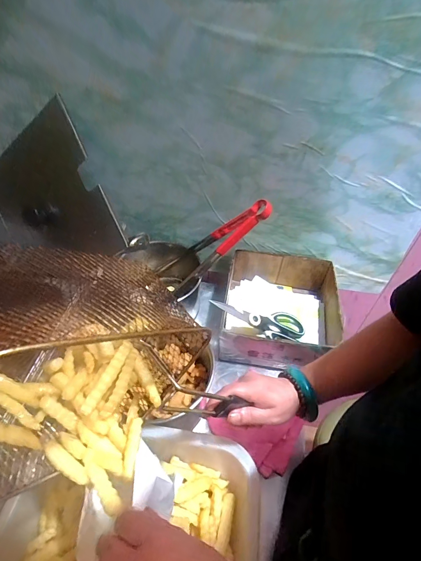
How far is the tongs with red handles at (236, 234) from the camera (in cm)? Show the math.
Edges: (160, 274), (263, 199)
Real size ~ 24.2 cm
Size in pixels = sqrt((263 - 160)**2 + (274 - 199)**2) = 127 px
Focal length ~ 320 px
Depth = focal length * real size / size in pixels = 320 * 24.2 / 127 = 61.0 cm
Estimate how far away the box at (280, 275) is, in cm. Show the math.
Edges: (221, 317), (342, 317)
Real size ~ 24.2 cm
Size in pixels = 342 - 221 = 121 px
Depth = focal length * real size / size in pixels = 320 * 24.2 / 121 = 64.0 cm
